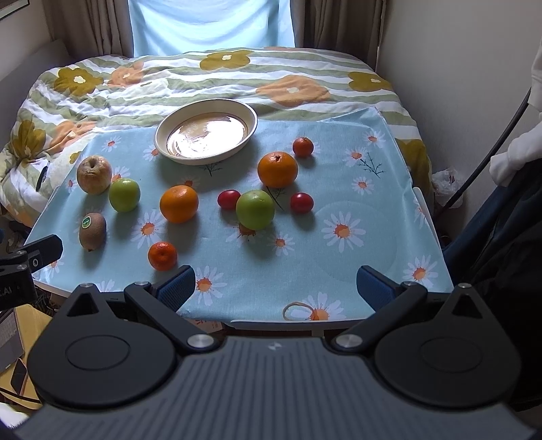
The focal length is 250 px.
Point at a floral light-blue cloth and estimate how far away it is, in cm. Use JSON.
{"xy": [366, 217], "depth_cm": 36.6}
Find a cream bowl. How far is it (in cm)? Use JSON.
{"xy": [206, 132], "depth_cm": 47.7}
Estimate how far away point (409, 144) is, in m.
0.703
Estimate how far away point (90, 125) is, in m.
0.866
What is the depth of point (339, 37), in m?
1.278
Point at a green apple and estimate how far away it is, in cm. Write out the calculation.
Position in the image: (254, 208)
Edge pixels: (251, 190), (259, 229)
Size in the image = sqrt((259 - 251)**2 + (229 - 190)**2) = 40 px
Physical size ~ 5.3 cm
Depth = focal length * physical size / size in the image = 250 * 5.3 / 40 = 33.1 cm
